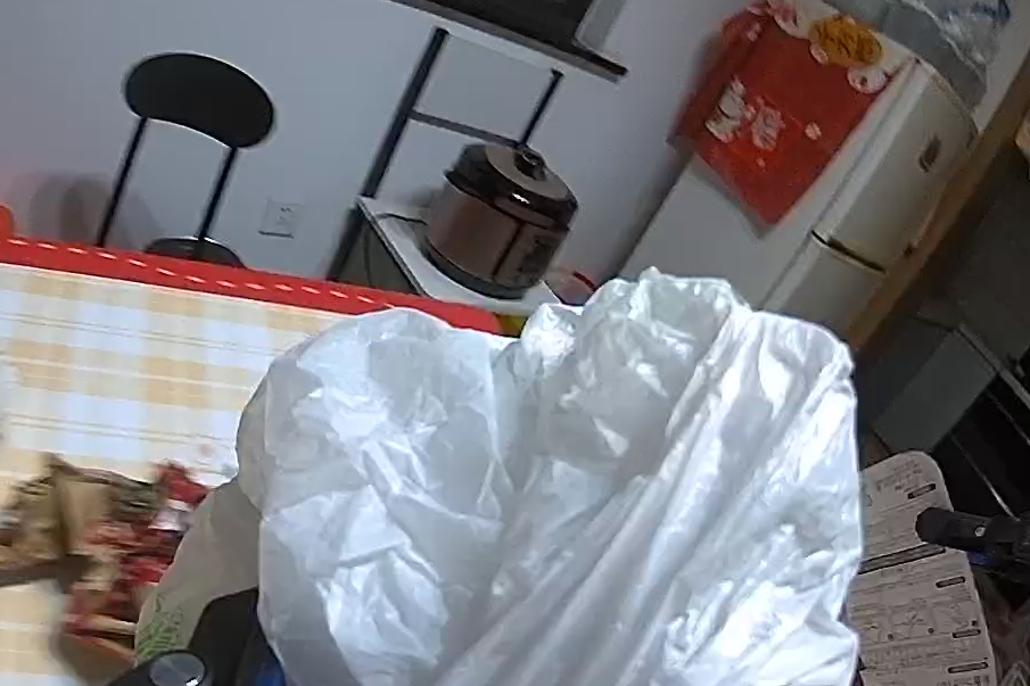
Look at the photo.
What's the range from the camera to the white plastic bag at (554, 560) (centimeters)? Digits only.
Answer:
7.6
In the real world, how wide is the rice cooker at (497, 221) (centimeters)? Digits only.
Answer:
25.5
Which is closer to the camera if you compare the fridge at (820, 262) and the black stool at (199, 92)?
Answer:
black stool
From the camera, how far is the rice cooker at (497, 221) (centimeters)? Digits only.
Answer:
131.3
